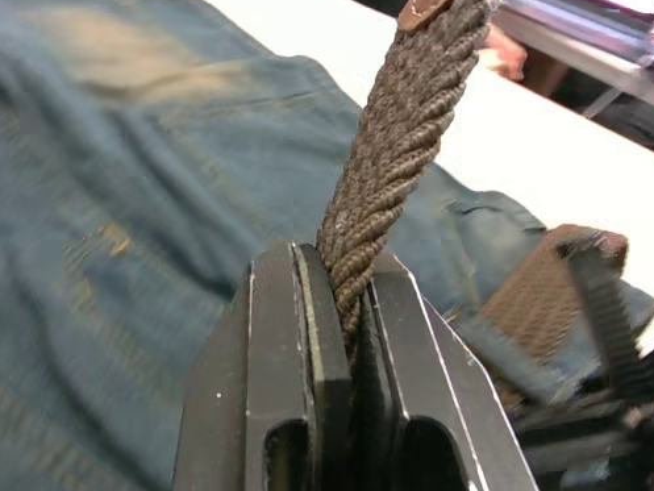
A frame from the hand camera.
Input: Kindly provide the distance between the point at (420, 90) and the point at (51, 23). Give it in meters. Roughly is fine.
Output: 0.38 meters or so.
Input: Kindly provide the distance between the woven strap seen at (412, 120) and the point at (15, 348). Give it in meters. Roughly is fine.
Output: 0.16 meters or so.
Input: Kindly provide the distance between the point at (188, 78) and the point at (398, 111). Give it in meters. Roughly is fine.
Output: 0.31 meters or so.
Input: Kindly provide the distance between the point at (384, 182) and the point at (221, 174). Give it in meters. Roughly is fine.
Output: 0.22 meters or so.
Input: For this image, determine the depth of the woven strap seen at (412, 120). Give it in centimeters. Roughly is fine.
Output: Estimated at 7 centimeters.
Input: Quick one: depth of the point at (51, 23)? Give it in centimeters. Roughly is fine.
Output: That's 35 centimeters.
